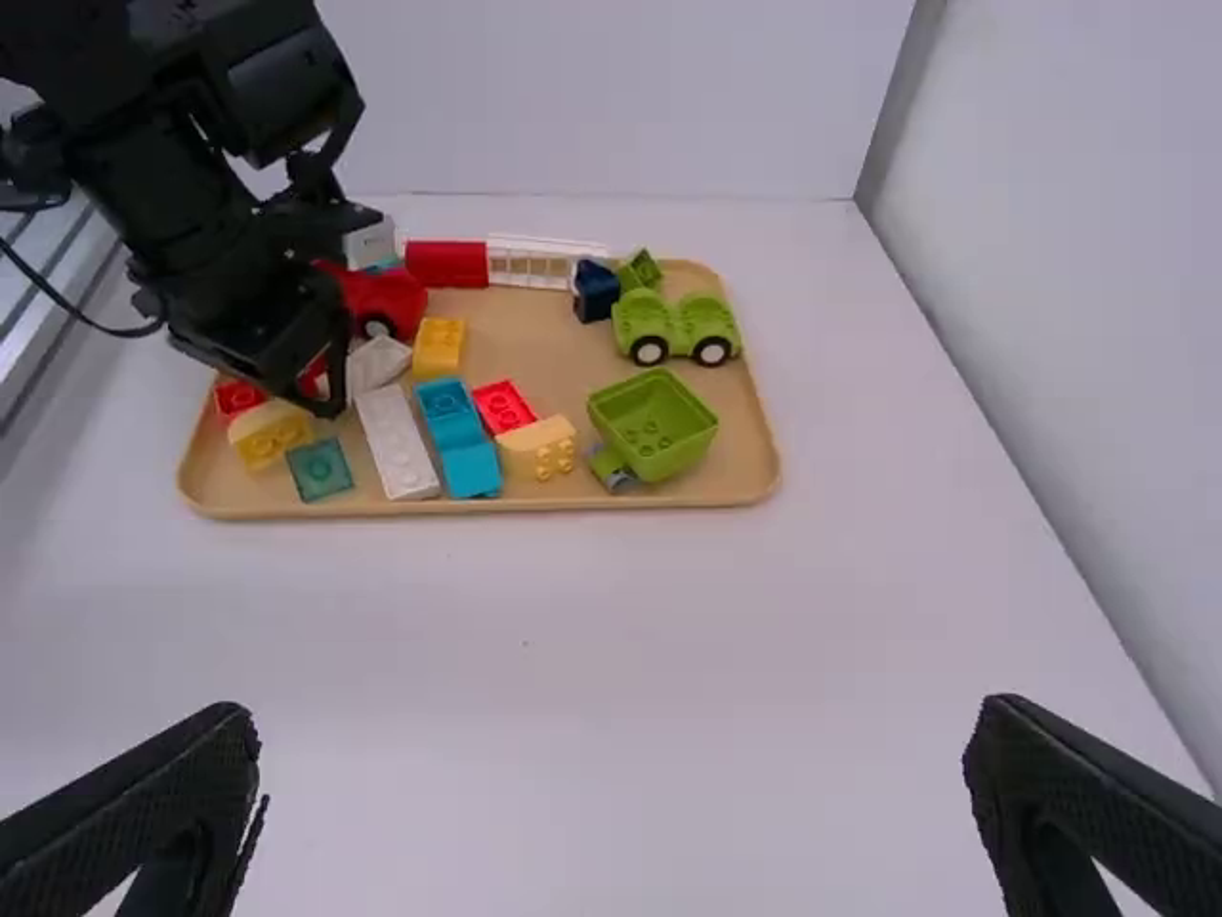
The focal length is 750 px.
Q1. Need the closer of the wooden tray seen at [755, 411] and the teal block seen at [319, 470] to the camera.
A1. The teal block.

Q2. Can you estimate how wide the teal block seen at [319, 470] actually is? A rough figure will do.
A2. Probably around 3 centimeters.

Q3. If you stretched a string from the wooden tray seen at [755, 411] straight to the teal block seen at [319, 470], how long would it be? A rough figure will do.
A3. About 30 centimeters.

